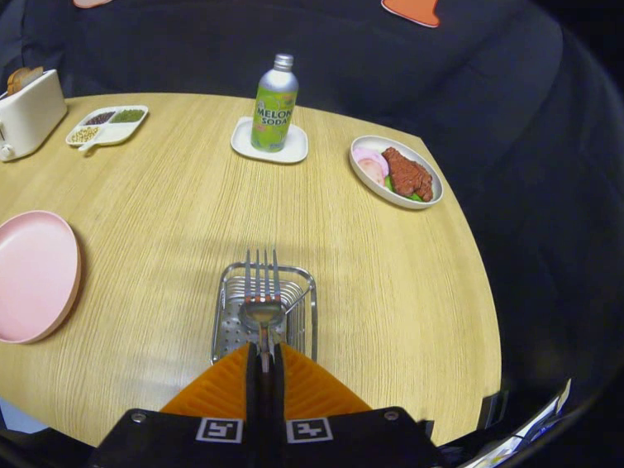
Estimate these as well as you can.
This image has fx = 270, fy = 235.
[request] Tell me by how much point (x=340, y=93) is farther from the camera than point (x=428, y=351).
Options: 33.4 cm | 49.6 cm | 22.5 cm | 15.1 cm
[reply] 33.4 cm
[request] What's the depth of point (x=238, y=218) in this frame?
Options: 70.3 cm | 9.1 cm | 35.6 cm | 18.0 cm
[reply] 35.6 cm
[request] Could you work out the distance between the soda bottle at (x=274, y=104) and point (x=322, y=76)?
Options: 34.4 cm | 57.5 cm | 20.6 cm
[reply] 34.4 cm
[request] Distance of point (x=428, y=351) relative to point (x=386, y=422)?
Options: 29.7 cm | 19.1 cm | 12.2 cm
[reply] 29.7 cm
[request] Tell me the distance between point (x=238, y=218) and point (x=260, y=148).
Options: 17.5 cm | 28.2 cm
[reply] 17.5 cm
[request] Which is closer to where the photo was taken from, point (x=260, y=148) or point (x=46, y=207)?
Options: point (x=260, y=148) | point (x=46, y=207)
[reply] point (x=46, y=207)
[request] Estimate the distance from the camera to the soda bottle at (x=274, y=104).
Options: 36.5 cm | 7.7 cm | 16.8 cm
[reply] 36.5 cm
